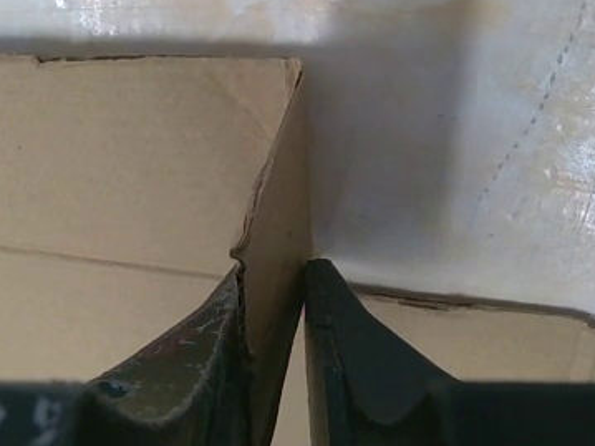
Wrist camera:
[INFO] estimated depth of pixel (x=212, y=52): 137 millimetres
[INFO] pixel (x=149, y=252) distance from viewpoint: 171 millimetres
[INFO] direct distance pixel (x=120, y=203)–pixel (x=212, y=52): 50 millimetres
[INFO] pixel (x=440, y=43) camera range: 124 millimetres
